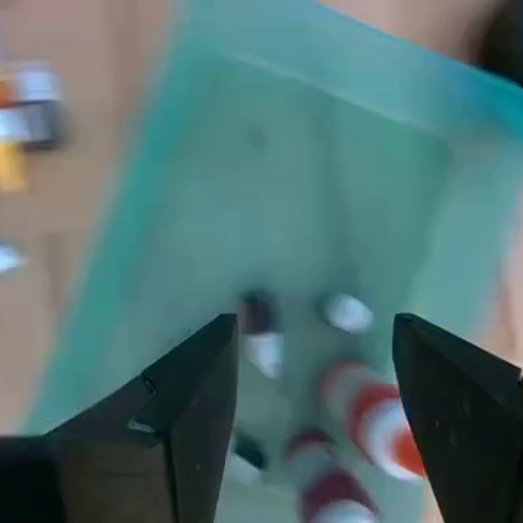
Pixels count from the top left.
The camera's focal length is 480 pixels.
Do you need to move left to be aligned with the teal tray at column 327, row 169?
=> No.
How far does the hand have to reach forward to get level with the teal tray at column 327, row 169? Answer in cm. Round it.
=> That'd be 19 cm.
